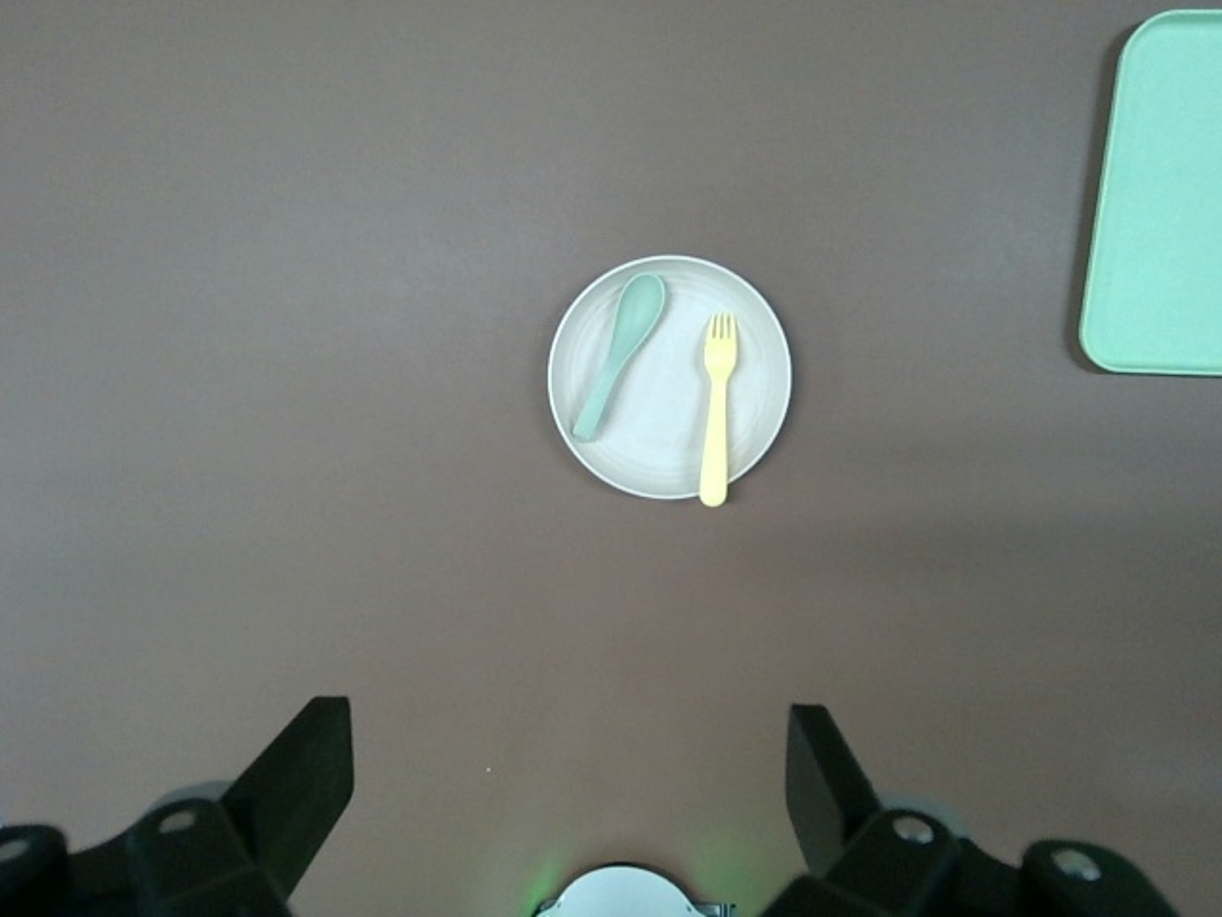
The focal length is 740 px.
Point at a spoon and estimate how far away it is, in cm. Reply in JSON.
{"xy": [642, 300], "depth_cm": 60.7}
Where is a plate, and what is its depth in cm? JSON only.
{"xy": [646, 447], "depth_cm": 63.6}
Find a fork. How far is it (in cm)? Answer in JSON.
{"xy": [722, 333], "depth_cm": 61.2}
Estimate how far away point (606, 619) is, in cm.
66.6
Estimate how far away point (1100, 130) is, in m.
0.573
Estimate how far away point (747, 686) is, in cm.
66.6
